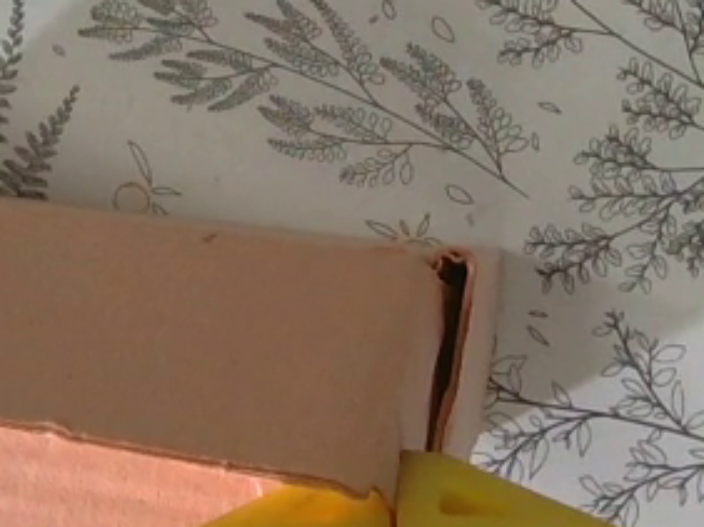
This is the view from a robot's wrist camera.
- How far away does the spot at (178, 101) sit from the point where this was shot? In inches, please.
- 8.9 in.
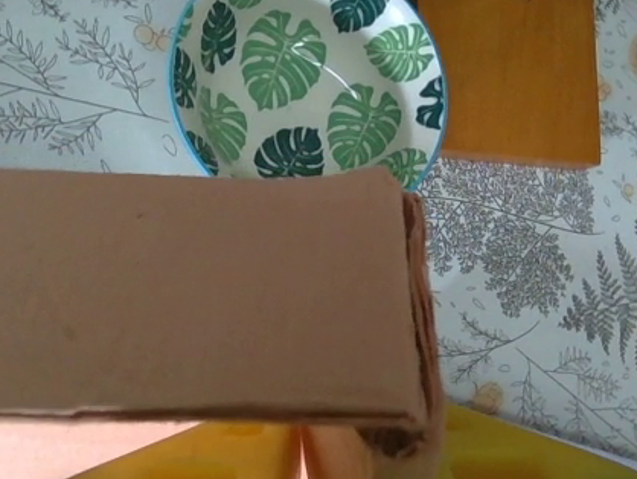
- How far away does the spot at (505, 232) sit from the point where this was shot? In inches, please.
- 13.3 in.
